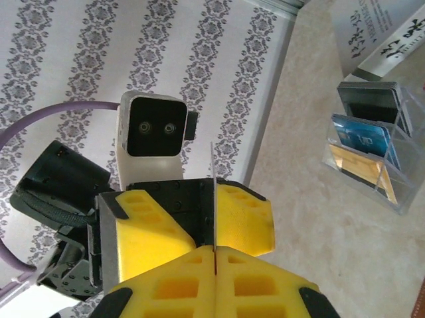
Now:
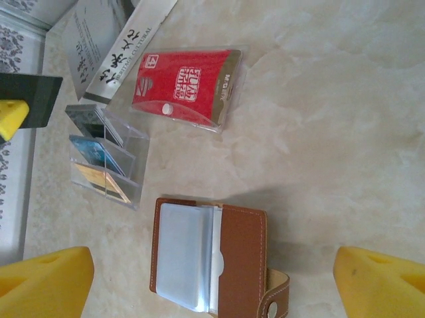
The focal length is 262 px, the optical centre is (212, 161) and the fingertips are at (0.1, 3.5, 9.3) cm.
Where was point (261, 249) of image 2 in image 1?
out of view
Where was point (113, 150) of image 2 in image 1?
[399, 139]
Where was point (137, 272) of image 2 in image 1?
[386, 286]
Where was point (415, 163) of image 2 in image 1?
out of view
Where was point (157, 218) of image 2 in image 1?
out of view
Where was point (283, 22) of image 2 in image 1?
out of view
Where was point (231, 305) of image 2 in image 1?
out of view
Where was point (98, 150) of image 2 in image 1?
[375, 136]
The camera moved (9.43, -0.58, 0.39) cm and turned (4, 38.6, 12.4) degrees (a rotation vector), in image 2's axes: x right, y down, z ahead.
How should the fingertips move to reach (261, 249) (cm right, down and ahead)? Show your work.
Same point in image 1: out of view, so can't triangulate
Depth by eye ≈ 19.0 cm
Right of the camera = (x - centre x) × depth / focal length = (261 - 212) × 19.0 / 262 = 3.6 cm
Down from the camera = (y - centre y) × depth / focal length = (249 - 161) × 19.0 / 262 = 6.4 cm
Offset = (right, down, depth) - fingertips = (3.6, 6.4, 19.0) - (0.1, 3.5, 9.3) = (3.5, 2.9, 9.7) cm
Between the fingers? no
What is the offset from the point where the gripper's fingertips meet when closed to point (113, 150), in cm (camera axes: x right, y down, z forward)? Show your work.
Same point in image 1: (399, 139)
Lens distortion: small
With the camera's turn undone = (399, 139) rotated by (-4, -38.6, -12.4) degrees = (193, 145)
Shift in x = 193 - 113 = 80 px
Pixels from centre = 193 - 212 = -19 px
Depth = (focal length × move right - pixels from centre × move ahead) / shift = (262 × 9.43 - (-19) × 0.39) / 80 = (2470.66 - (-7.41)) / 80 = 2478.07 / 80 = 31.0 cm
Right of the camera = (x - centre x) × depth / focal length = (113 - 212) × 31.0 / 262 = -11.7 cm
Down from the camera = (y - centre y) × depth / focal length = (150 - 161) × 31.0 / 262 = -1.3 cm
Offset = (right, down, depth) - fingertips = (-11.7, -1.3, 31.0) - (0.1, 3.5, 9.3) = (-11.8, -4.8, 21.7) cm
Between the fingers? no
